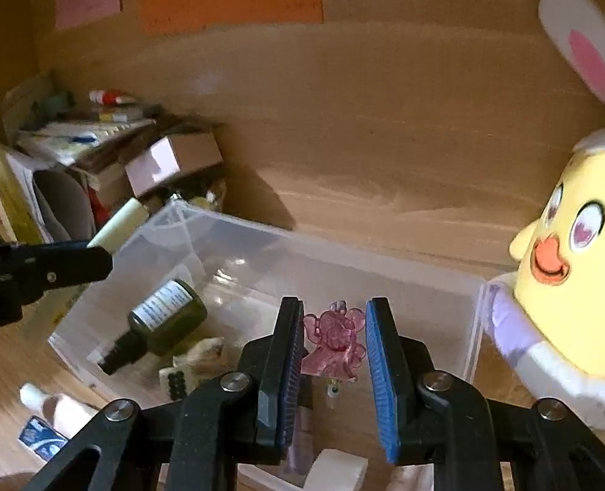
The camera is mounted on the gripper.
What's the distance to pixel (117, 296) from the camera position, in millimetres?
269 mm.
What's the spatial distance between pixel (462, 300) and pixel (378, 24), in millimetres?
213 mm.
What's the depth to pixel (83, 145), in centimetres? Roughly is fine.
30 cm.
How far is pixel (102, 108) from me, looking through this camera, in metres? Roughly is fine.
0.38 m.
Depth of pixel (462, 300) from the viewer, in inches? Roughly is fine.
9 in.
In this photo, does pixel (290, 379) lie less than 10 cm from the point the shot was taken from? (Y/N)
Y.
